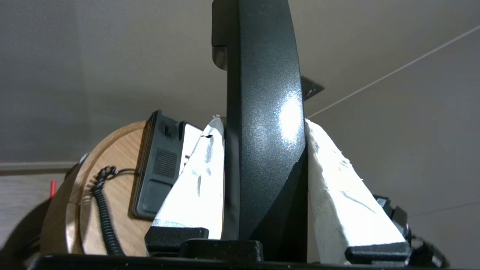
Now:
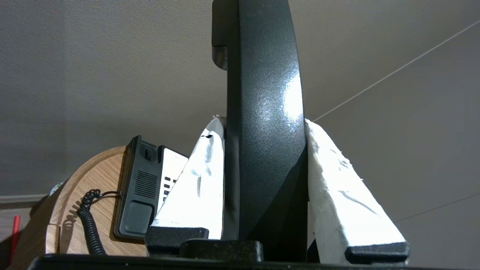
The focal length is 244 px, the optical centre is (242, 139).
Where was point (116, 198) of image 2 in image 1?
[134, 175]
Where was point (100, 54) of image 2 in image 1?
[113, 21]
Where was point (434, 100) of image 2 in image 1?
out of view
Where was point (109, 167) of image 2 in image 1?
[129, 143]
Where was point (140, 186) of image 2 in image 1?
[159, 164]
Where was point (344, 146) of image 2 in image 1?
[382, 126]
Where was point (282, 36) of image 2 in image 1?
moved
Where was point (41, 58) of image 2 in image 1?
[51, 25]
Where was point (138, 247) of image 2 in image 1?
hidden
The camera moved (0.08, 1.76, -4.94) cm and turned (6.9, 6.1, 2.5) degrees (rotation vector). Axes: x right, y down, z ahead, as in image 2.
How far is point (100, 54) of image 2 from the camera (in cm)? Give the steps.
Match in image 1: (113, 21)
Lens distortion: small
Without the rotation = (113, 21) rotated by (-6.9, -6.1, -2.5) degrees = (81, 55)
Disparity in x = 81 - 100 = -19 px
Pixels from centre = 81 - 242 = -161 px
Depth = (focal length * move right - pixels from centre * move ahead) / disparity = (244 * 0.08 - (-161) * (-4.94)) / (-19) = (19.52 - 795.34) / (-19) = -775.82 / (-19) = 40.8 cm
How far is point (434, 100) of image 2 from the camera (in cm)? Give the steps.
Match in image 1: out of view, so can't triangulate
Depth ~ 83.3 cm
